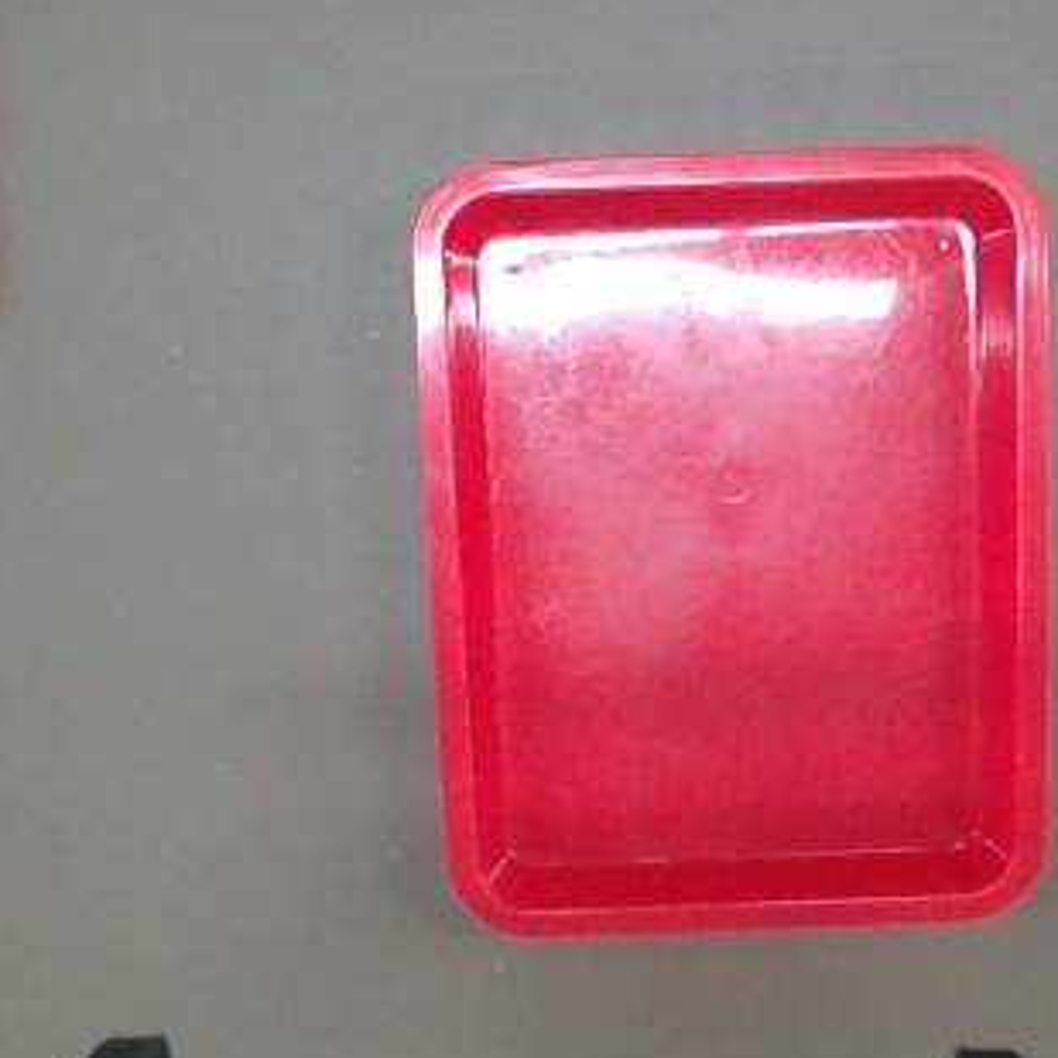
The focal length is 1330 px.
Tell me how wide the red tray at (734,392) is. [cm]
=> 26.2 cm
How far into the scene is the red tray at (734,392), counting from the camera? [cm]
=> 58.2 cm
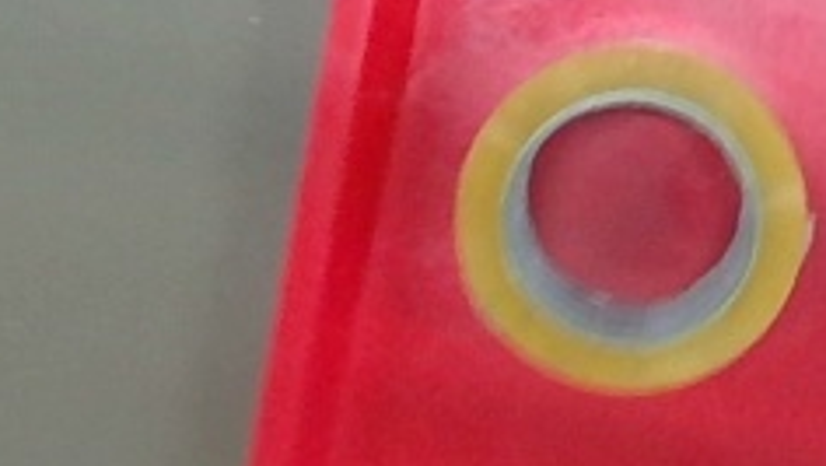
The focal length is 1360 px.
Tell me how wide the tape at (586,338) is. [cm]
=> 11.7 cm
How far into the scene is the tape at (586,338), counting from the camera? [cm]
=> 46.9 cm
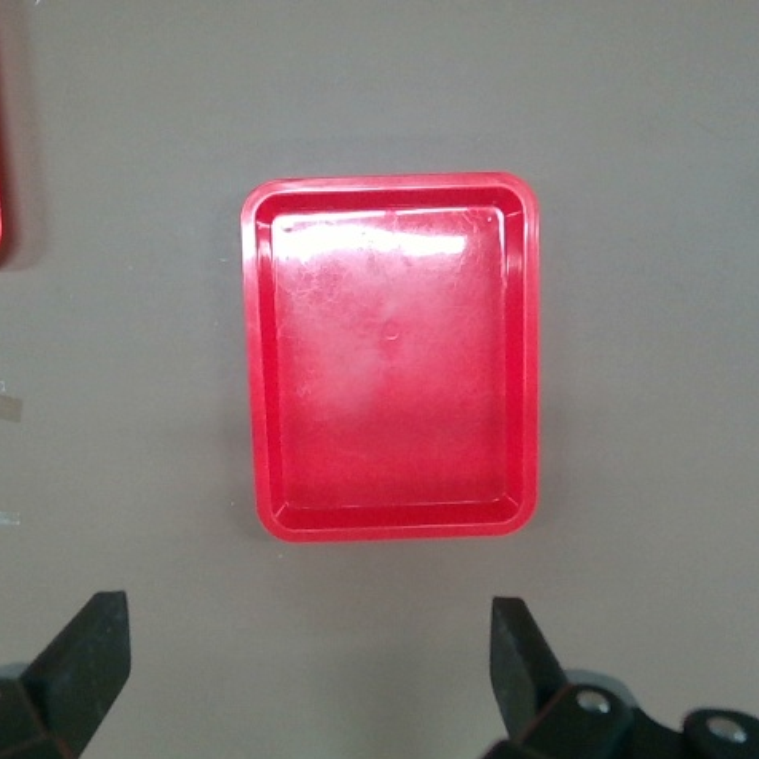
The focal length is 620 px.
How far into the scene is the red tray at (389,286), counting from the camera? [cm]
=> 57.9 cm
